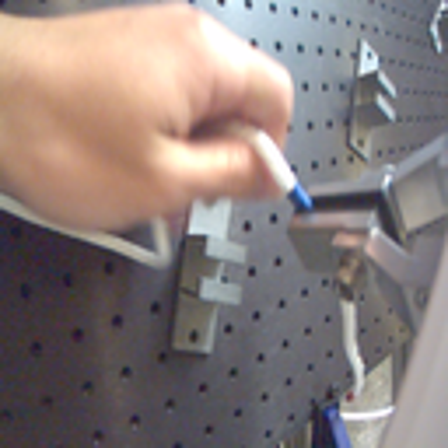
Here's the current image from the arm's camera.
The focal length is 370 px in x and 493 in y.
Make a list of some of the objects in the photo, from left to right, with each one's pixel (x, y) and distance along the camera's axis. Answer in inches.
- metal bracket: [204, 288]; 8.1 in
- metal bracket: [372, 99]; 12.6 in

